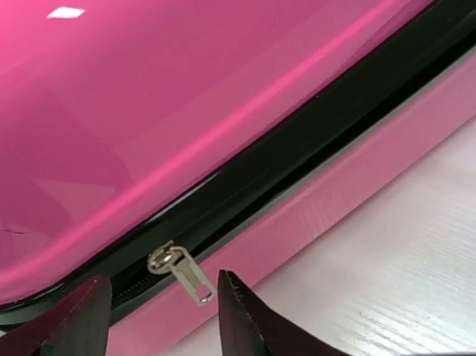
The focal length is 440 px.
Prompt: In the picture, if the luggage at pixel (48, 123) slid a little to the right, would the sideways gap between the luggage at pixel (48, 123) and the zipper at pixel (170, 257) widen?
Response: no

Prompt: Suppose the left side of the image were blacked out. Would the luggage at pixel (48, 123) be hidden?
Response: yes

